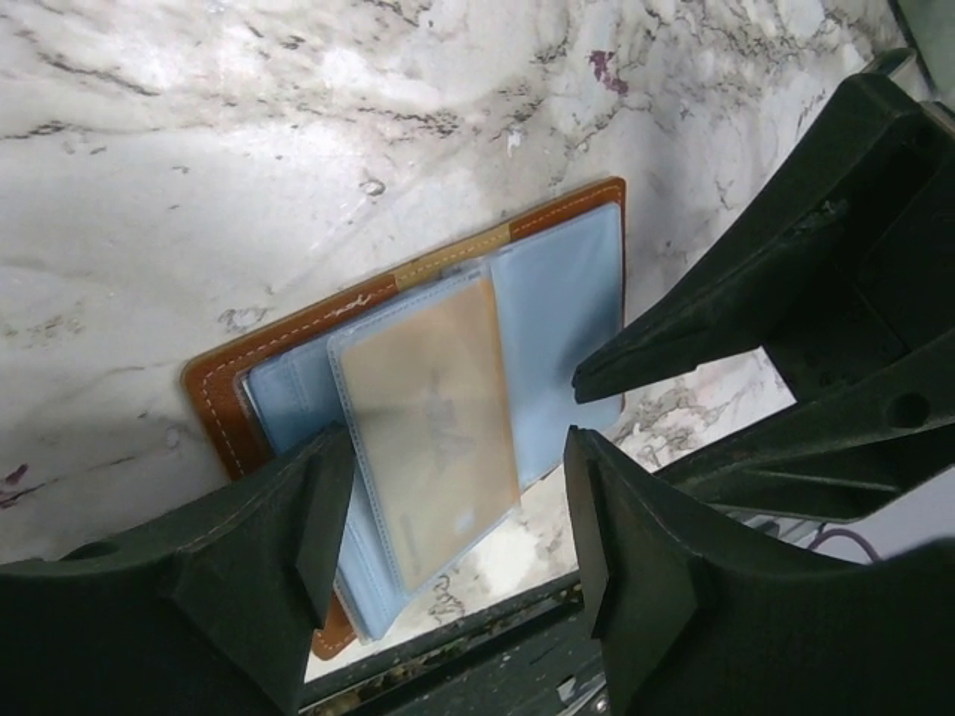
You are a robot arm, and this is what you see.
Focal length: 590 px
If I'm looking through this camera, how far away is the tan credit card located at <423, 366>?
1) 6 inches
2) 12 inches
Answer: 1
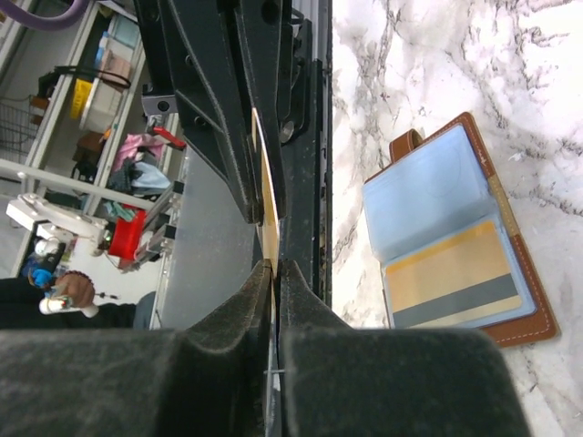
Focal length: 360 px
If I'm looking through this camera, how far away is the tan credit card located at <454, 282>?
1) 9 inches
2) 17 inches
3) 32 inches
Answer: 1
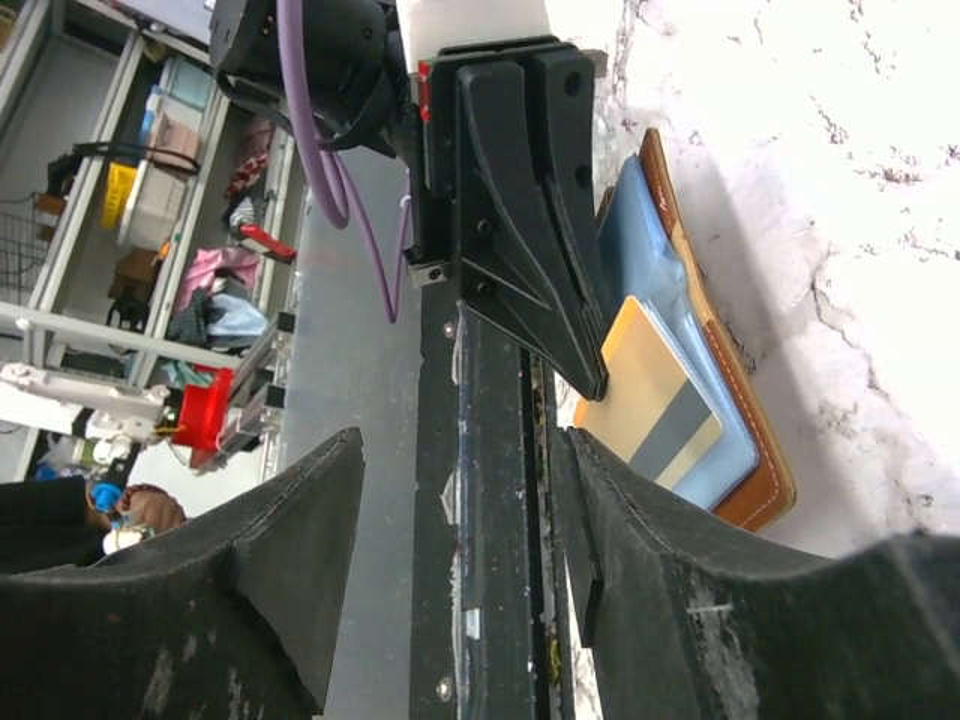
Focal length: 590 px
If I'm looking through this camera, how far away is the tan credit card located at <654, 419>?
1) 14 inches
2) 8 inches
3) 26 inches
4) 47 inches
Answer: 2
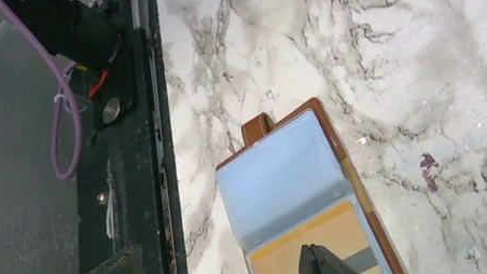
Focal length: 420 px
If I'm looking through this camera, how far away is the tan credit card located at <336, 229>?
1) 6 inches
2) 11 inches
3) 20 inches
4) 3 inches
Answer: 2
